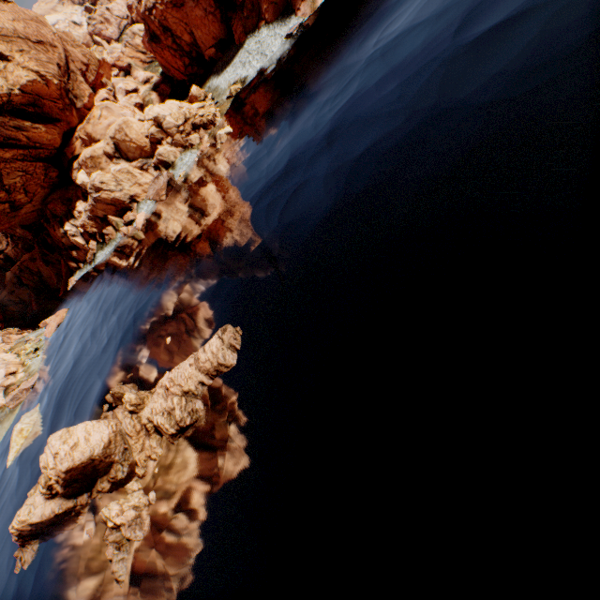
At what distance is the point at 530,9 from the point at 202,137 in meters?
35.2

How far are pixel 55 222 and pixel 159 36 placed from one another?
38.5 m

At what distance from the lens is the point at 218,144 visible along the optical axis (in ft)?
105

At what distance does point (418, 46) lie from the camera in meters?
15.4

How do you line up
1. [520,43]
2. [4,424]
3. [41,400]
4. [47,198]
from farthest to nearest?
[47,198], [4,424], [41,400], [520,43]

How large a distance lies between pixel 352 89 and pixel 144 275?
21.8 metres

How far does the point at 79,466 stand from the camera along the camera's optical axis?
13.3 meters

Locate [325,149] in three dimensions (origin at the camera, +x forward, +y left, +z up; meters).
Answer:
(16.41, -1.41, 8.23)

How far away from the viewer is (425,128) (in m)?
11.9

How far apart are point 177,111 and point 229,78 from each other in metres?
10.9

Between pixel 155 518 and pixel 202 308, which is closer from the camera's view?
pixel 155 518

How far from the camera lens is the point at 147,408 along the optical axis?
1360 cm

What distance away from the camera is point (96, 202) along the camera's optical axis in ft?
137

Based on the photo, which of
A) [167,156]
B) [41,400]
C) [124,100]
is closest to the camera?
[41,400]

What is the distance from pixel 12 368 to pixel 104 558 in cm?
3742

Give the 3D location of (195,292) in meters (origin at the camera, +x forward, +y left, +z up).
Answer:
(18.17, 6.33, 0.43)

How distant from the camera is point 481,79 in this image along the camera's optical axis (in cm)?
1123

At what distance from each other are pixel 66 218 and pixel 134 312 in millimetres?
37176

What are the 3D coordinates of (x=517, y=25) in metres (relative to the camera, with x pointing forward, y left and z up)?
(11.40, -8.25, 10.42)

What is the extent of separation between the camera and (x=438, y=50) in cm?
1403

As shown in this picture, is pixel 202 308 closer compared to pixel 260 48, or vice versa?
pixel 202 308

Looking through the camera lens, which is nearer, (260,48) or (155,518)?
(155,518)

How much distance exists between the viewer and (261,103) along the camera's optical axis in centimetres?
2984
